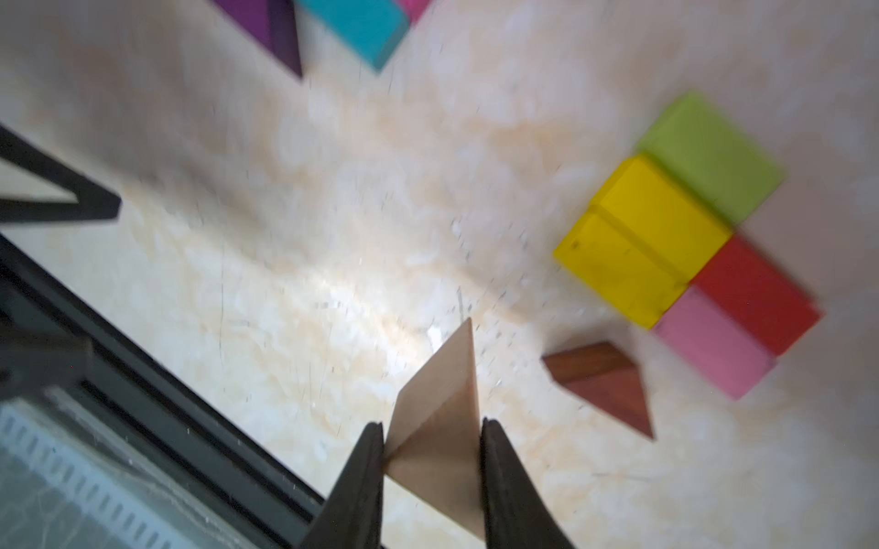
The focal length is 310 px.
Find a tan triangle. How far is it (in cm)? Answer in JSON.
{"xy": [431, 447], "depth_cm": 8.4}
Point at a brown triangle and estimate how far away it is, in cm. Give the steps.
Location: (596, 372)
Opposite edges: (594, 405), (625, 355)
Span in pixels = sqrt((625 - 594)^2 + (405 - 355)^2) = 59 px
True span: about 2.9 cm
Distance = focal length * true span / span in pixels = 310 * 2.9 / 59 = 15.2 cm
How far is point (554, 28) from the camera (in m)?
0.161
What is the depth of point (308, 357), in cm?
20.0
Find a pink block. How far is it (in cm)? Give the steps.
Location: (694, 328)
Opposite edges: (671, 307), (757, 382)
Span in pixels = sqrt((757 - 671)^2 + (382 - 307)^2) = 114 px
True span: about 6.0 cm
Distance = focal length * true span / span in pixels = 310 * 6.0 / 114 = 16.3 cm
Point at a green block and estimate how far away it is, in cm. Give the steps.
Location: (694, 143)
Opposite edges: (661, 116), (762, 201)
Span in pixels = sqrt((762 - 661)^2 + (201 - 116)^2) = 132 px
True span: about 6.4 cm
Distance = focal length * true span / span in pixels = 310 * 6.4 / 132 = 15.0 cm
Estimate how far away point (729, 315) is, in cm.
16.1
